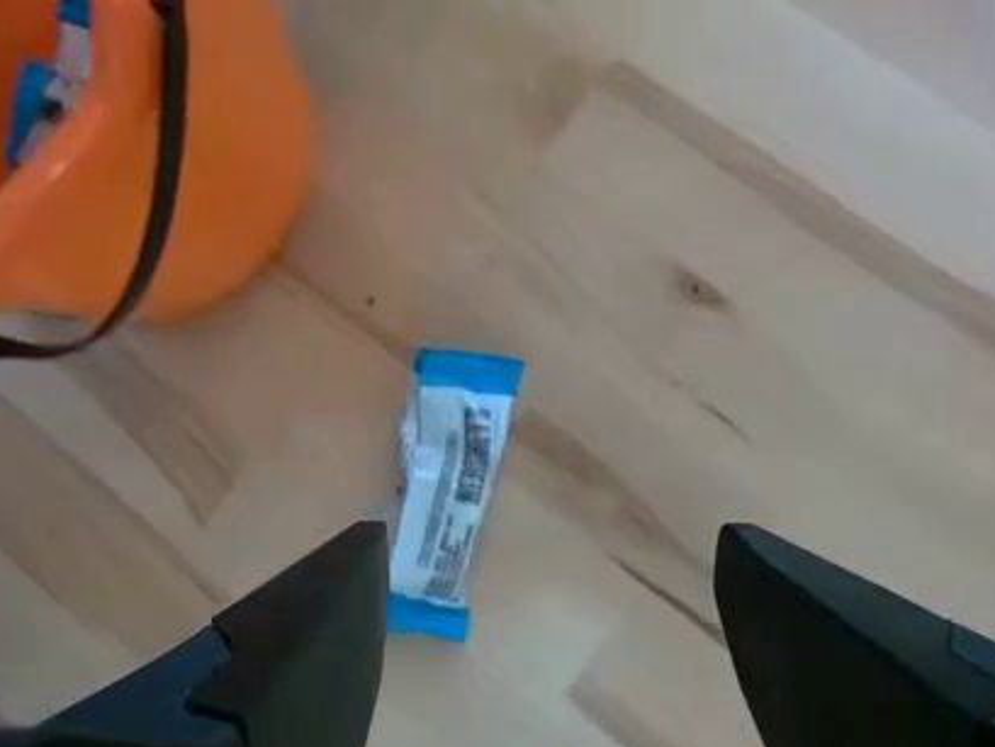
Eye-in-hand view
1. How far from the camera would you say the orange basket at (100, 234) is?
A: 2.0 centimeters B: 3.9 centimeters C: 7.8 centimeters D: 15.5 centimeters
D
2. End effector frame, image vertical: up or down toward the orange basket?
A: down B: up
B
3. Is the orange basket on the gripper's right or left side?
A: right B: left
B
